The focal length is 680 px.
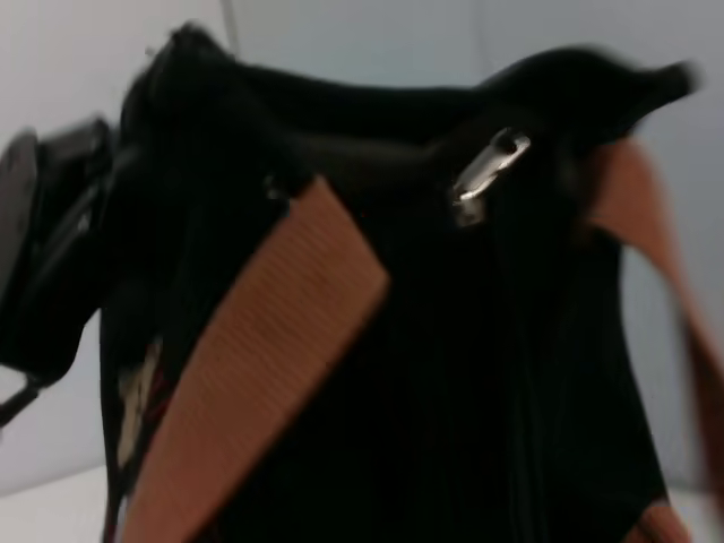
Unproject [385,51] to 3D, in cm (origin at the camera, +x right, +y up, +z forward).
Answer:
(1.5, 21.0, 65.2)

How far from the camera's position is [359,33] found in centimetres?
67.4

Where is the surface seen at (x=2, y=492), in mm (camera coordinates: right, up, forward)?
(-388, -232, 730)

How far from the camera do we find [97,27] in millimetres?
796

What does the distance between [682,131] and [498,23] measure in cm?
17.4

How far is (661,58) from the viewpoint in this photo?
1.475 ft

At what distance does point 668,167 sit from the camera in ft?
1.510

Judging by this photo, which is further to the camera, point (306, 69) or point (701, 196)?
point (306, 69)

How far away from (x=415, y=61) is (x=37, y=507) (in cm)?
55.9

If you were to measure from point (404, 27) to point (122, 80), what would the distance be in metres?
0.369

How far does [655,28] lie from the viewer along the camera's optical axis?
1.476 ft

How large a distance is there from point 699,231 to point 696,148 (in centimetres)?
5.3

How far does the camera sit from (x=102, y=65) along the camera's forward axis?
2.620 feet

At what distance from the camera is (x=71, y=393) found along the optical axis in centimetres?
76.4

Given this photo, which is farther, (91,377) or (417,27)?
(91,377)

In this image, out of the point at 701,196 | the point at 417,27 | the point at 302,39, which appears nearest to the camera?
the point at 701,196

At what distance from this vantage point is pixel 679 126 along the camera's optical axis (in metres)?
0.450

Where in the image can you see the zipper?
(488, 173)
